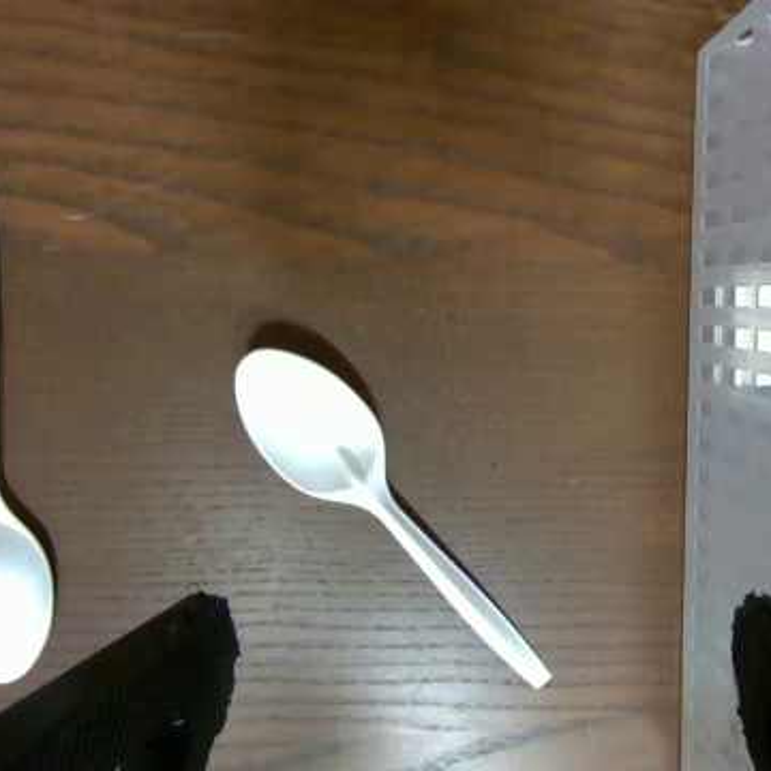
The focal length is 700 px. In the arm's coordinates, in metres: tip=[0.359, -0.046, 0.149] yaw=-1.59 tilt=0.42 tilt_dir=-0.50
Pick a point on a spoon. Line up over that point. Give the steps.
Spoon: at (311, 425)
Going straight down, the gripper lands at: (385, 443)
Gap right in the image ≈ -0.025 m
Gap up in the image ≈ 0.007 m
Image right, in the arm's axes = (cos(yaw), sin(yaw)) = (cos(-1.59), sin(-1.59)) = (-0.019, -1.000)
Image up, in the arm's axes = (-sin(yaw), cos(yaw)) = (1.000, -0.019)
Move = gap right × image right + gap up × image up = -0.025 × (-0.019, -1.000) + 0.007 × (1.000, -0.019) = (0.007, 0.025) m
Target = tip + move = (0.359, -0.046) + (0.007, 0.025) = (0.366, -0.021) m
Distance to move = √(0.007² + 0.025²) = 0.026 m
Lined up to begin with (within 0.02 m)? 0.026 ≥ 0.02, so no
